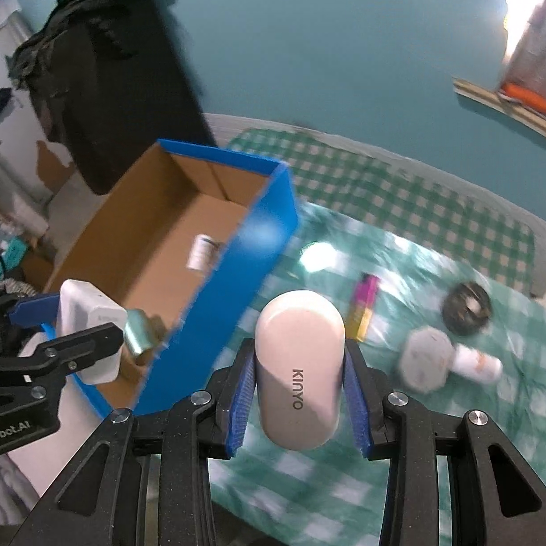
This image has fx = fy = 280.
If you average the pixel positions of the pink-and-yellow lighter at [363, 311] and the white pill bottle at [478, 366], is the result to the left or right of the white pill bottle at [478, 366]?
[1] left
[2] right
[1]
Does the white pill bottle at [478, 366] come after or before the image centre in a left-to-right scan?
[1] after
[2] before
[1]
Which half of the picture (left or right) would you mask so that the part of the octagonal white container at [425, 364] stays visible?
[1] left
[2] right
[1]
